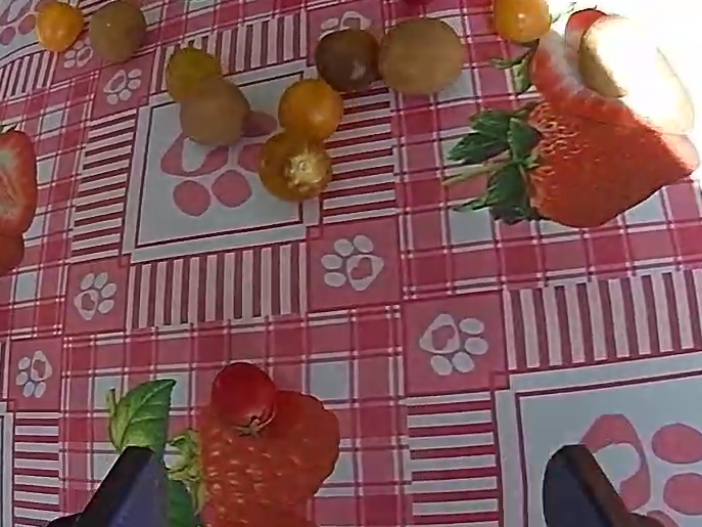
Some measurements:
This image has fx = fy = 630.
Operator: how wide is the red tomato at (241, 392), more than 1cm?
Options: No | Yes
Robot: Yes
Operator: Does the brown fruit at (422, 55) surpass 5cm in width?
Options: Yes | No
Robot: No
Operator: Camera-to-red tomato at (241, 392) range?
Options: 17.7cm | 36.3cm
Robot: 17.7cm
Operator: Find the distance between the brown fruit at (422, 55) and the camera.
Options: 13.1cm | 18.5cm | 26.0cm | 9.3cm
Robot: 18.5cm
